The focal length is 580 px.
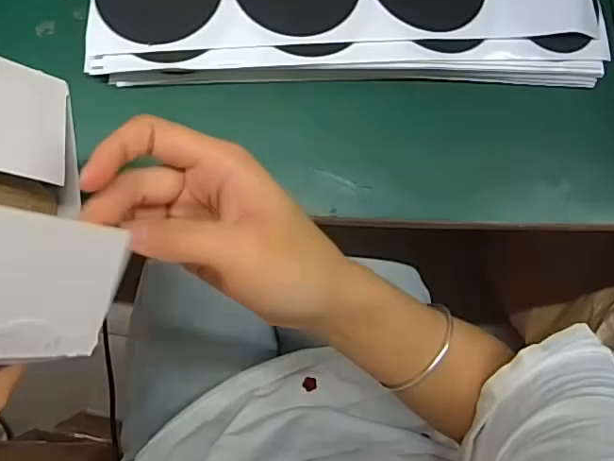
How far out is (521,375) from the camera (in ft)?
1.071

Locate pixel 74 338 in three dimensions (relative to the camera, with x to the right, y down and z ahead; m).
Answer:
(-0.100, 0.050, 0.240)

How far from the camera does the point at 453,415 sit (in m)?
0.358

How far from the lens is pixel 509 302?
3.175 feet

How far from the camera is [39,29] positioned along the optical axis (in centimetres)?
39.5

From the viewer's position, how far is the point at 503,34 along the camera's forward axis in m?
0.395

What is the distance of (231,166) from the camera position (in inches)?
9.42

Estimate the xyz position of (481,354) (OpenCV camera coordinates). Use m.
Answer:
(0.112, 0.077, 0.344)

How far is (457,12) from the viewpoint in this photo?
39.3 centimetres

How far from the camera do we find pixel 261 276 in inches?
9.06

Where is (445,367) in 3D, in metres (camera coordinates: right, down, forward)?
(0.087, 0.082, 0.337)

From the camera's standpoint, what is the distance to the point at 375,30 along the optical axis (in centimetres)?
38.7
